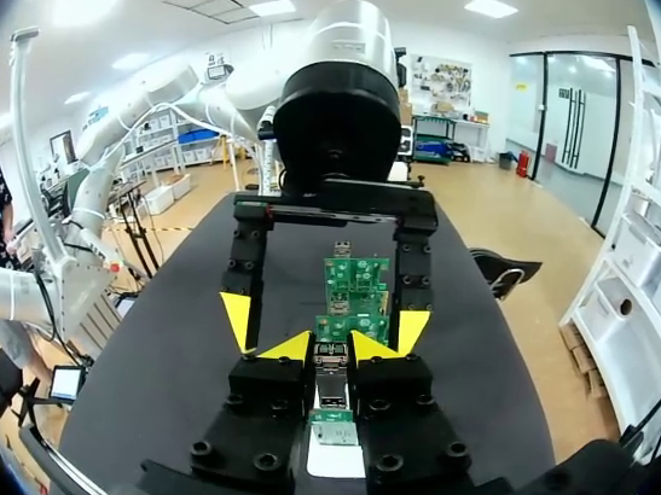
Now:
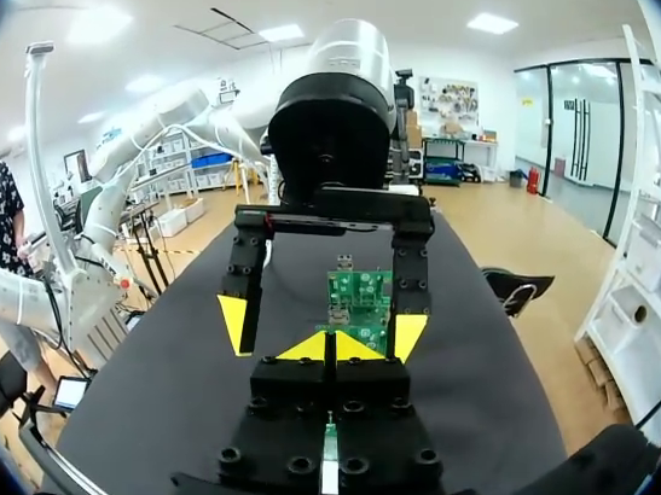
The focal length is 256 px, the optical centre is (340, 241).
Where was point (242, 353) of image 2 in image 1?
[247, 349]
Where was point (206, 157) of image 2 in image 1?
[192, 132]
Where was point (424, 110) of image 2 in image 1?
[416, 88]
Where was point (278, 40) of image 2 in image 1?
[269, 15]
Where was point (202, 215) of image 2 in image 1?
[189, 191]
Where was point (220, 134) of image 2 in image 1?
[211, 113]
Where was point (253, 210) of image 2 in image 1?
[252, 201]
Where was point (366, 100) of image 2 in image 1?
[377, 93]
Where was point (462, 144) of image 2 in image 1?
[452, 123]
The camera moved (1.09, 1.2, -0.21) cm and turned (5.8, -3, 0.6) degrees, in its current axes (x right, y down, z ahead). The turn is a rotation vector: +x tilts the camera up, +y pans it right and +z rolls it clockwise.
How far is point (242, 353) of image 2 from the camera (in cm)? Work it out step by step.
In image 1: (247, 349)
Lens distortion: too large to triangulate
Depth ≈ 13.8 cm
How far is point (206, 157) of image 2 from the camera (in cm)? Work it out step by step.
In image 1: (192, 132)
Lens distortion: too large to triangulate
Depth ≈ 418.5 cm
